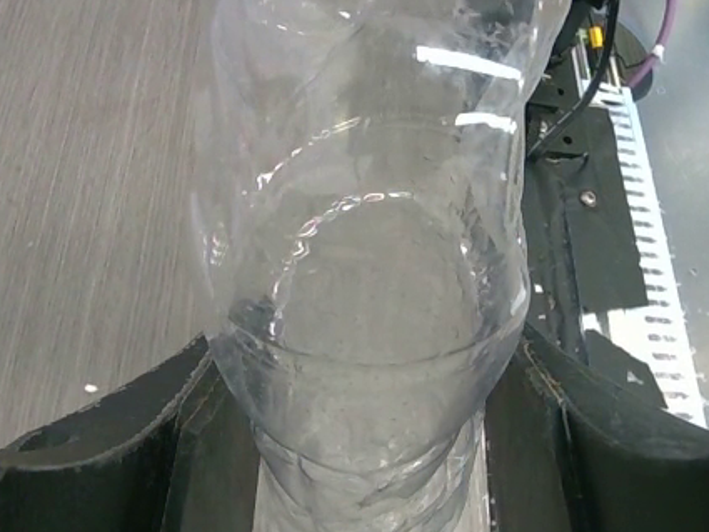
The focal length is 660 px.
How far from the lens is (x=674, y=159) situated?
1.408ft

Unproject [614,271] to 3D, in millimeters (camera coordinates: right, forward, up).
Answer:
(155, 381, -3)

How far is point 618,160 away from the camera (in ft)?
1.370

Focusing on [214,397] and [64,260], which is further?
[64,260]

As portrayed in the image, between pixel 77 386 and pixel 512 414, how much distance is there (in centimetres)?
25.9

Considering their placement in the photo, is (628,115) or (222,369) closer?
(222,369)

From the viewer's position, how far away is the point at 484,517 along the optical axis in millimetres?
313

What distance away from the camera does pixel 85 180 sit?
1.158ft

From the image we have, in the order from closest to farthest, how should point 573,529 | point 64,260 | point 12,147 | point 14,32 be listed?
point 573,529, point 64,260, point 12,147, point 14,32

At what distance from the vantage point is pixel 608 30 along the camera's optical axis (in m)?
0.393

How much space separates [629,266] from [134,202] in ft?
0.937

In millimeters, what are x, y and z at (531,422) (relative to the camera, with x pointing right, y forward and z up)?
(24, 88, -21)

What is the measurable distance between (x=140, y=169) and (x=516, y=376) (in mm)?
303

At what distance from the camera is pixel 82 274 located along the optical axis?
1.087 feet

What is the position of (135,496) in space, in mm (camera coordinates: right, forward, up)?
(-21, 64, -22)

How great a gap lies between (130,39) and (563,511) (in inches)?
15.65

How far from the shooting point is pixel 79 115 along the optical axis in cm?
36.9

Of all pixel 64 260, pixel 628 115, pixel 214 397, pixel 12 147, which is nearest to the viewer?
pixel 214 397

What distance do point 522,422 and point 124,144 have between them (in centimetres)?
32.5

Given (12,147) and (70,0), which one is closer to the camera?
(12,147)

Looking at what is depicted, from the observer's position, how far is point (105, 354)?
31.7 centimetres

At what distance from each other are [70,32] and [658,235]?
379 mm

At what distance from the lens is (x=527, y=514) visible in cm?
9.2
